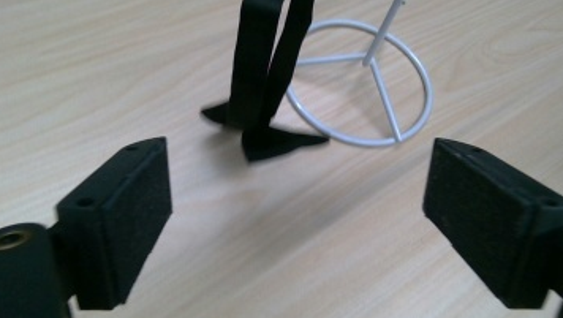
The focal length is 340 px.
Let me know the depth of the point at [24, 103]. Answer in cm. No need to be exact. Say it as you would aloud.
twenty-five centimetres
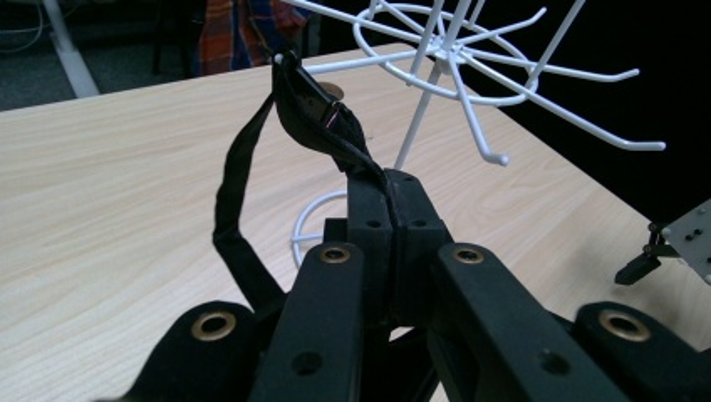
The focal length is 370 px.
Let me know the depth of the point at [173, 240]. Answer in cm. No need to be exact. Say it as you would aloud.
thirty-one centimetres
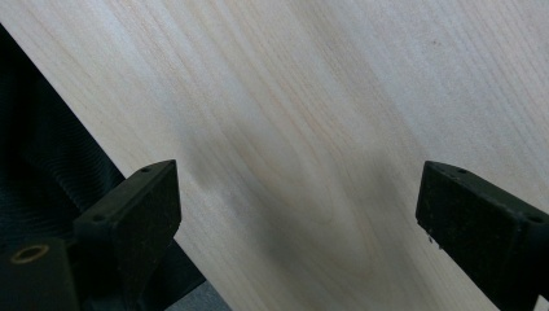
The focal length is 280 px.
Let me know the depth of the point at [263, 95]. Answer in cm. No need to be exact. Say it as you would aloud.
eleven centimetres
